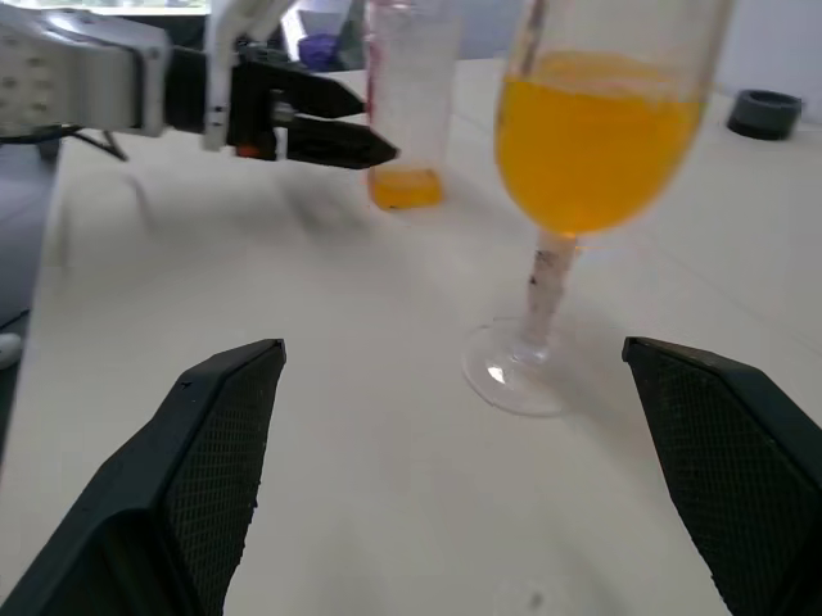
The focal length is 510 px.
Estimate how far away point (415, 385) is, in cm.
24.1
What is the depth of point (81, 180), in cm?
38.9
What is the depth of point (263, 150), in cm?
31.4
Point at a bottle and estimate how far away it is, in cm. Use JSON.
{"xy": [412, 35], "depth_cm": 30.4}
